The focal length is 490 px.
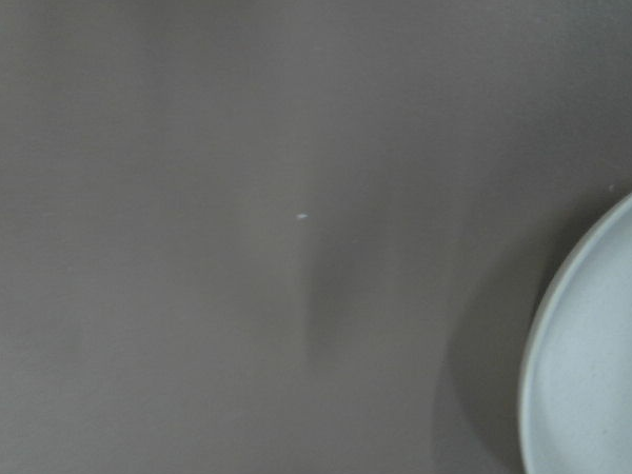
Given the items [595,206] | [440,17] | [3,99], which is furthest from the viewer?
[595,206]

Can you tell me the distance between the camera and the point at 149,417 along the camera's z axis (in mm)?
195

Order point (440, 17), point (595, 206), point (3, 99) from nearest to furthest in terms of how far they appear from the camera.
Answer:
point (3, 99)
point (440, 17)
point (595, 206)

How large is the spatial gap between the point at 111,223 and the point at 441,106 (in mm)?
137

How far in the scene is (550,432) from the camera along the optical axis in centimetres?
21.2

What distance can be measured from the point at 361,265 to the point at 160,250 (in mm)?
80

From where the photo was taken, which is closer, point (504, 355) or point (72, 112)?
point (72, 112)

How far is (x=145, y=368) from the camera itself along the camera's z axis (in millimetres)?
193

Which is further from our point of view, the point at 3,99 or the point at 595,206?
the point at 595,206

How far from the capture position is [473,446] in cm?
22.1

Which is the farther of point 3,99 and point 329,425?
point 329,425

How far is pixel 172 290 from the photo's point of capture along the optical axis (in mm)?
190

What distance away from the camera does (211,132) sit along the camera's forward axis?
18.5cm

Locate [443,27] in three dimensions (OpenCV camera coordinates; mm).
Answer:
(51, -83, 194)

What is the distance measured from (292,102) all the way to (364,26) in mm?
41

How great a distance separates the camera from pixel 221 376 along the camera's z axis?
19.8cm

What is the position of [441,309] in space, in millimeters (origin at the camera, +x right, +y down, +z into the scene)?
(54, 31, 209)

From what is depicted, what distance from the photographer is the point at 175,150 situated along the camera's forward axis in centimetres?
18.4

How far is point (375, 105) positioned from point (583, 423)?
0.547ft

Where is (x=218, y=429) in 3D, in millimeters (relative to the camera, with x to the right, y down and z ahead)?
(-40, 79, 201)

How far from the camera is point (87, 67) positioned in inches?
6.91

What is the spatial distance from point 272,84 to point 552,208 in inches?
5.10

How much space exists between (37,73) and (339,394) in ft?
0.55
